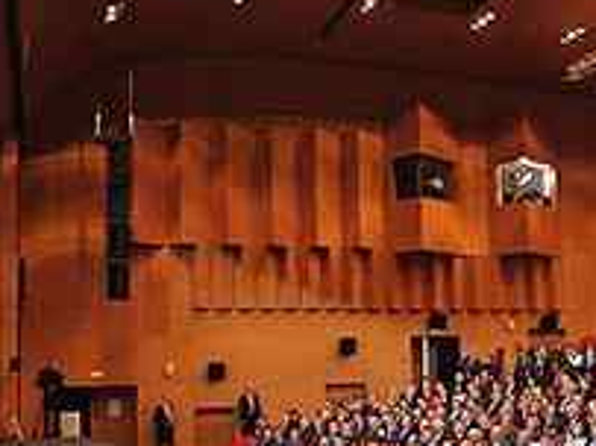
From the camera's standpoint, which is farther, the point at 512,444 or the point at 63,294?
the point at 63,294

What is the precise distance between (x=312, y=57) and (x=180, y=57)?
2.11 meters

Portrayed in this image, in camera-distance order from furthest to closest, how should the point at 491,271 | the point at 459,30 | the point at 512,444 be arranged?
the point at 491,271 > the point at 459,30 > the point at 512,444

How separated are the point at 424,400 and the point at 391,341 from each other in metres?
4.74

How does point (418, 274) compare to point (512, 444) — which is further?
point (418, 274)

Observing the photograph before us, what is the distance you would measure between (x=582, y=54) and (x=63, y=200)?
8163mm

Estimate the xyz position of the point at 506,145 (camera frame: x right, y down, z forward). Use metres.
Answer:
(3.46, -1.29, 18.20)

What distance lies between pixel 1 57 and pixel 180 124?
5.47 metres

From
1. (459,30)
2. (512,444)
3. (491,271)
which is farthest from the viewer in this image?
(491,271)

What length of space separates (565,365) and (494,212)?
165 inches

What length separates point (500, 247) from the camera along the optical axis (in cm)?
1822

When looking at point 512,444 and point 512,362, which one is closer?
point 512,444

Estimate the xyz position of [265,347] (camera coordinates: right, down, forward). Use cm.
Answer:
(-52, 196, 1664)

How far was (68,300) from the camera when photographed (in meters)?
15.7

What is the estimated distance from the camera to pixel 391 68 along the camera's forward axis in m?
17.7

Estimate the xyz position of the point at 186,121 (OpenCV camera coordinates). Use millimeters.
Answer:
(-1756, -1576, 16621)

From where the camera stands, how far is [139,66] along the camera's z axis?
54.1ft

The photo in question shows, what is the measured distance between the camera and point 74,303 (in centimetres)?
1572

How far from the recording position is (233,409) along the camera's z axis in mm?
16240

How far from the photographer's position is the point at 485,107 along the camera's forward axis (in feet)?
60.4

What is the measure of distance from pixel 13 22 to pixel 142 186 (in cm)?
615

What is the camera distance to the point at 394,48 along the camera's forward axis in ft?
53.8

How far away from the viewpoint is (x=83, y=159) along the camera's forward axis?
52.9 ft
